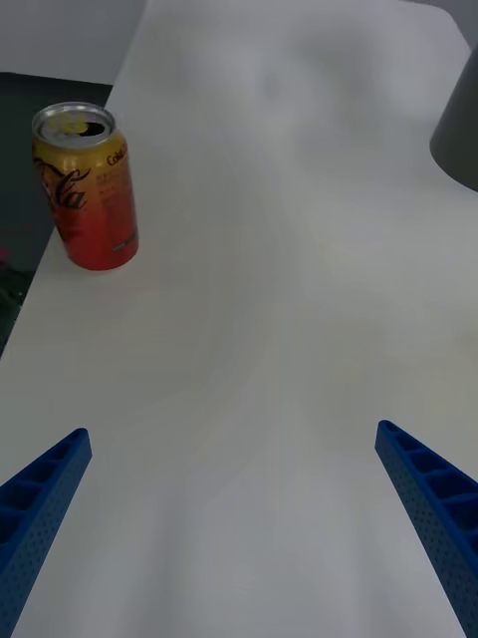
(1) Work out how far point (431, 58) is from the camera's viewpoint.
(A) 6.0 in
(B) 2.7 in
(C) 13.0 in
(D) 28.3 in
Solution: (D)
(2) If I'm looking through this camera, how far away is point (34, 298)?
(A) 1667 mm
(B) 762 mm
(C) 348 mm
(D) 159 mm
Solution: (C)
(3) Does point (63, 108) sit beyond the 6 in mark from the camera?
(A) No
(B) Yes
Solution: (B)
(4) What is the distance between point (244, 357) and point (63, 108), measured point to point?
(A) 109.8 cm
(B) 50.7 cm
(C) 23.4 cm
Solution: (C)
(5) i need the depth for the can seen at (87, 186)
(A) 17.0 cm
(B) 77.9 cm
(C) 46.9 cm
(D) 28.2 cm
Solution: (D)
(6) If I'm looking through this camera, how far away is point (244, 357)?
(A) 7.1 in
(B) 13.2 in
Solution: (B)
